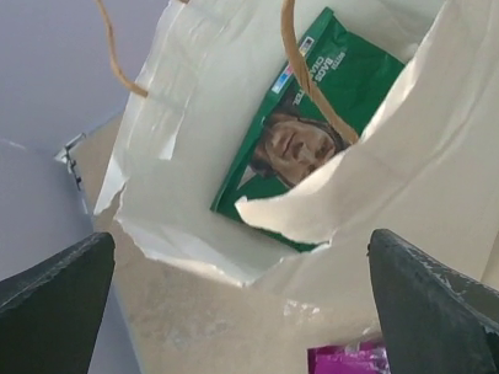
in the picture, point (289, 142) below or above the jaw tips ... above
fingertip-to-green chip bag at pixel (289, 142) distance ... 262 mm
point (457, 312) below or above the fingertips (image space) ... below
